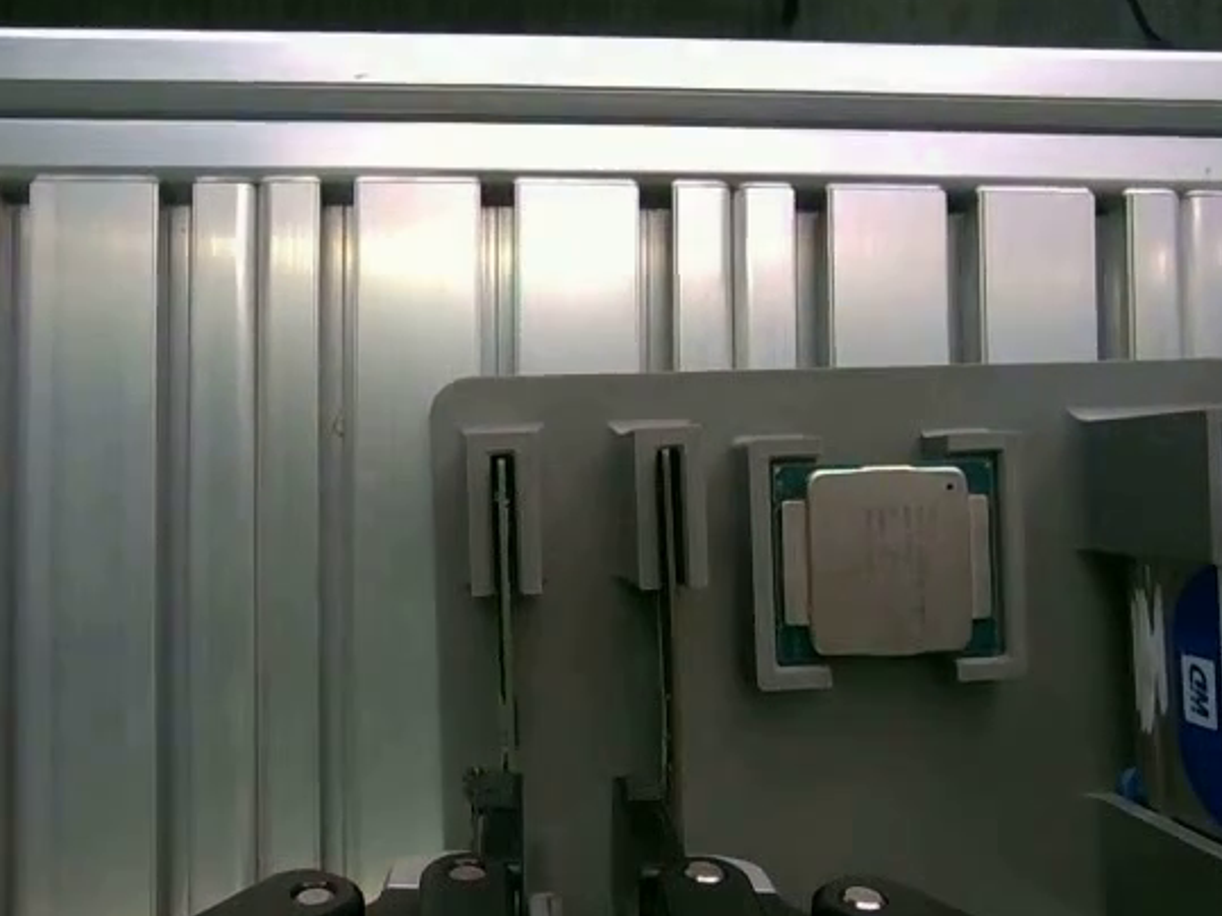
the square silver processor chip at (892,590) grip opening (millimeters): 37
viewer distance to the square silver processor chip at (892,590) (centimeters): 20.3
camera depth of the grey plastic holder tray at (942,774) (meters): 0.216
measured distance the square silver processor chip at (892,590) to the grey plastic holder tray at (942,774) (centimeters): 5.2
